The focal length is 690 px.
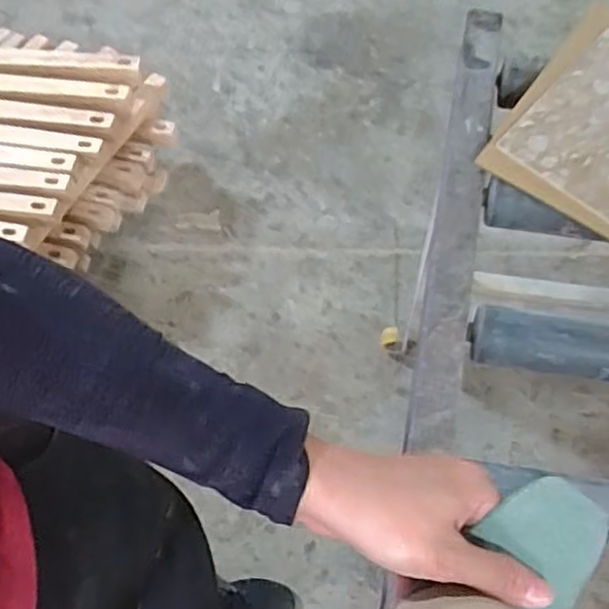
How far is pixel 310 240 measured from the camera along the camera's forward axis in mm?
1446

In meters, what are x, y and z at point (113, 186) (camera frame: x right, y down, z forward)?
(-0.333, -0.204, 1.246)

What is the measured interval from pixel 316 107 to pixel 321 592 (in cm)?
101.6

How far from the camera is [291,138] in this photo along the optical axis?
1534 millimetres

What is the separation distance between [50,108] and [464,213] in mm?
810

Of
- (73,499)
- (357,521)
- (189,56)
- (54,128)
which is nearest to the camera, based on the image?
(357,521)

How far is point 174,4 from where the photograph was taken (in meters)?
1.700

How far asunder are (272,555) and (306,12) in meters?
1.197

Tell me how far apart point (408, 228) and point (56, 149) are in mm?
670

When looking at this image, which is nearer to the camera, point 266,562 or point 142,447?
point 142,447

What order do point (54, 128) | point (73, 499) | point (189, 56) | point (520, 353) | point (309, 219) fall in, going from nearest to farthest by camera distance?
point (73, 499), point (520, 353), point (54, 128), point (309, 219), point (189, 56)

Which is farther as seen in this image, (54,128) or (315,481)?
(54,128)

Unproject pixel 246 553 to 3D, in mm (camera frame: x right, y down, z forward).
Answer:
(-105, 448, 1221)

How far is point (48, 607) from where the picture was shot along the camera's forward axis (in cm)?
38.6

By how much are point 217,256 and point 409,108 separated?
0.527m

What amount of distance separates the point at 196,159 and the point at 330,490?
52.42 inches

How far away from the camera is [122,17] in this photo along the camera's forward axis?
1.696 metres

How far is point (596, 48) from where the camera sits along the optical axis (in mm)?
682

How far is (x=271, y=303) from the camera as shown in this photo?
4.532ft

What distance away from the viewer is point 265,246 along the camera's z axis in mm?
1448

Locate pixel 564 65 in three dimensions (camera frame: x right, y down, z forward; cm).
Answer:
(26.2, -23.9, 69.3)

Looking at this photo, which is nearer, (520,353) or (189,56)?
(520,353)

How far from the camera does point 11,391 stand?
1.115ft
